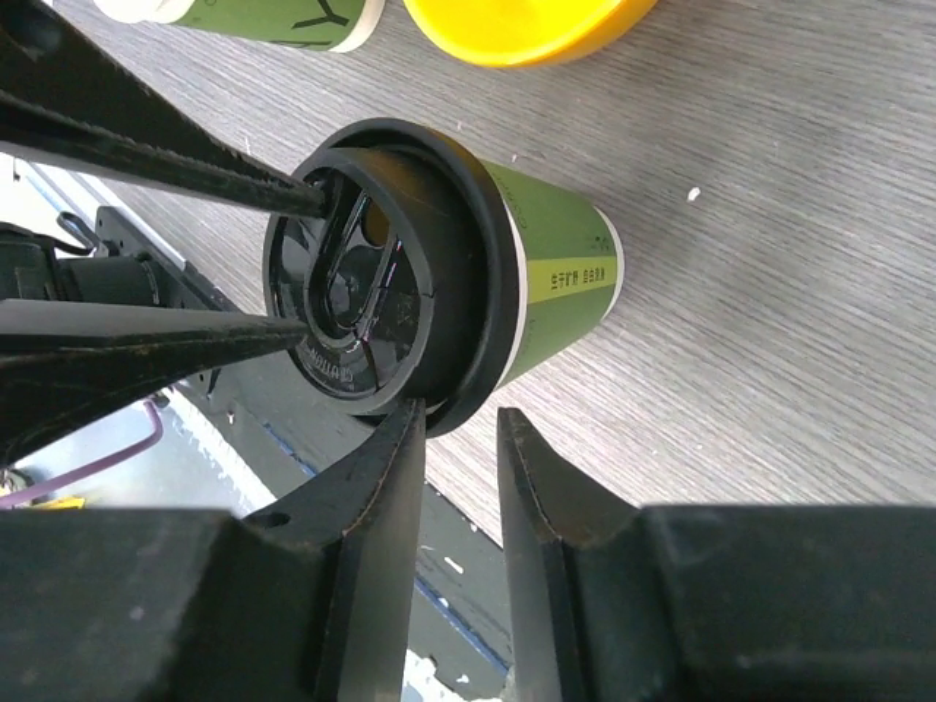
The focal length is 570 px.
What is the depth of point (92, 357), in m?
0.097
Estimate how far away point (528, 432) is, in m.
0.119
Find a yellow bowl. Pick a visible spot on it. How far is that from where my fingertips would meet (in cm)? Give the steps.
Where the fingertips would meet: at (459, 419), depth: about 14.9 cm
Yellow bowl: at (486, 32), depth: about 19.9 cm
Ahead = object depth - fingertip depth = 19.9 - 14.9 = 5.0 cm
Right of the fingertips: about 0.8 cm
Down from the fingertips: about -12.9 cm
Total distance = sqrt(ahead^2 + right^2 + down^2) = sqrt(5.0^2 + 0.8^2 + (-12.9)^2) = 13.9 cm
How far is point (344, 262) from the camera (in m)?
0.151
